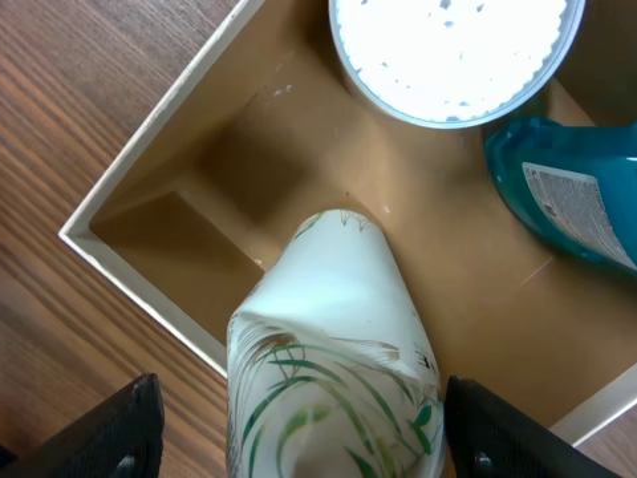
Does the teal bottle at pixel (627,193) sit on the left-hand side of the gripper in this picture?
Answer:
no
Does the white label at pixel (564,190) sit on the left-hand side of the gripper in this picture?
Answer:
no
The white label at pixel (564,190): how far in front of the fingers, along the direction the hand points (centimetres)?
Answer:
7.8
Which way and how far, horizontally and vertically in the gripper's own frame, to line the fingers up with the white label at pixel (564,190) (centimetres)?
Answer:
right 9.1, then up 2.2
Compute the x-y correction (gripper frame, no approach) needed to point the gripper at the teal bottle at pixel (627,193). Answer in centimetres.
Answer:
right 8.7, then up 3.3
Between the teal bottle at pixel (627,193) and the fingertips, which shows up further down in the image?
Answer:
the fingertips
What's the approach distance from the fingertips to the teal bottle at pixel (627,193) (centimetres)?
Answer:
4.2
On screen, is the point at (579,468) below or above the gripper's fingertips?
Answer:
below
